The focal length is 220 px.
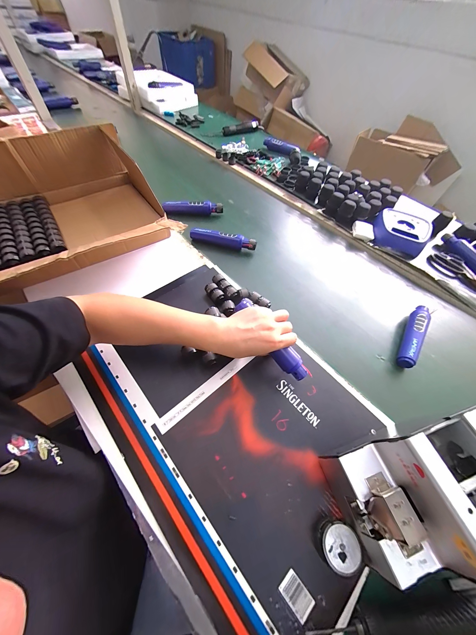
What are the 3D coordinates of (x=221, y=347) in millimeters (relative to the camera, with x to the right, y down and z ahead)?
(-26, 48, 347)

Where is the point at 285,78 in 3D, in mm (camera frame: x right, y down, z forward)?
(375, -1900, 1737)

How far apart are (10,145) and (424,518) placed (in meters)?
1.039

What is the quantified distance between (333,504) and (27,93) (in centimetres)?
228.1

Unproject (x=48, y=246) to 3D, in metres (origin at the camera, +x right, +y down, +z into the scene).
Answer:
(-0.434, -0.162, 0.498)

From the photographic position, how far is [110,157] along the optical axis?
634mm

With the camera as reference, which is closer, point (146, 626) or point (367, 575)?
point (367, 575)

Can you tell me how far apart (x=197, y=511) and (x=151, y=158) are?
1.337m

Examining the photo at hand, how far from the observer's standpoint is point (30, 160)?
1.911 ft

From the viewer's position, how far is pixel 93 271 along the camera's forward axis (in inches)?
21.87

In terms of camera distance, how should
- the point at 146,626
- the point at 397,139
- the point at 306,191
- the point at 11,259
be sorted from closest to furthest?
the point at 146,626, the point at 11,259, the point at 306,191, the point at 397,139

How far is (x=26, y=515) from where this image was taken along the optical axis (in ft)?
0.754

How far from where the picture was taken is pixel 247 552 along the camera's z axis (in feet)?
0.932

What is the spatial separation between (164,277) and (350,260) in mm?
553

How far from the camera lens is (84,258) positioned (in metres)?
0.526

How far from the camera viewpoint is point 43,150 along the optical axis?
56.6 cm

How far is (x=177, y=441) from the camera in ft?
1.152

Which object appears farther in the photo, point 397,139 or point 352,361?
point 397,139

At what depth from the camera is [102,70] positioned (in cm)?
152.1

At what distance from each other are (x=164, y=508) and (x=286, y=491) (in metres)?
0.176

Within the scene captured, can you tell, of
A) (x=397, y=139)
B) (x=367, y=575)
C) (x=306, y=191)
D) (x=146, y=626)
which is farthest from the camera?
(x=397, y=139)

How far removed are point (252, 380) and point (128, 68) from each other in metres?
1.644

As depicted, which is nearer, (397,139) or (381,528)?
(381,528)
